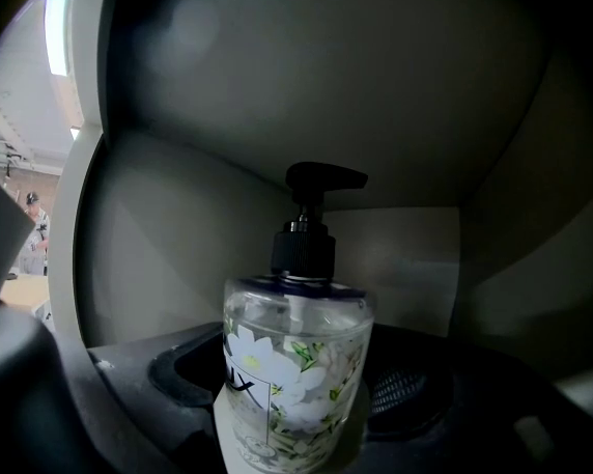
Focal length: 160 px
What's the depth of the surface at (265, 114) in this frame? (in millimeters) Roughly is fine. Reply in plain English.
The depth of the surface at (265, 114) is 101 millimeters.

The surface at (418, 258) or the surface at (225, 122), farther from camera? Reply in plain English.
Given the surface at (418, 258) and the surface at (225, 122), the farther one from the lens is the surface at (418, 258).

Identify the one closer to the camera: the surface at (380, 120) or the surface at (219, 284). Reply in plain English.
Of the surface at (219, 284) and the surface at (380, 120), the one nearer the lens is the surface at (380, 120).

